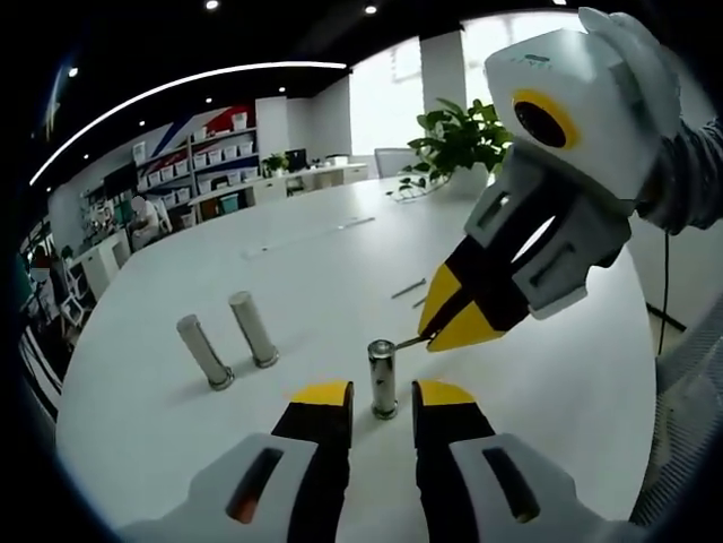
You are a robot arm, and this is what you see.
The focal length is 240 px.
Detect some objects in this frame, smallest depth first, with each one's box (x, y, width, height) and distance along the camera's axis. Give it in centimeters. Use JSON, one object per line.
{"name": "silver metal cylinder", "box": [367, 339, 31, 81], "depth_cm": 11.1}
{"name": "silver metal cylinder", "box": [176, 314, 58, 76], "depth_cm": 15.0}
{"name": "silver metal cylinder", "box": [228, 291, 51, 77], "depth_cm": 15.2}
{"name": "green potted plant", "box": [400, 98, 112, 99], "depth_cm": 64.0}
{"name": "gray office chair", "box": [375, 147, 44, 31], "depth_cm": 152.9}
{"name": "green potted plant", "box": [262, 153, 27, 23], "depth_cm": 270.1}
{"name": "black computer monitor", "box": [286, 149, 22, 23], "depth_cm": 308.5}
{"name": "white storage bin", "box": [193, 153, 14, 17], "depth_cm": 320.6}
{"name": "white storage bin", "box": [176, 188, 15, 16], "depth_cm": 327.7}
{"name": "white storage bin", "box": [232, 112, 15, 19], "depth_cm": 340.6}
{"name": "white storage bin", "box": [238, 140, 15, 16], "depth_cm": 372.2}

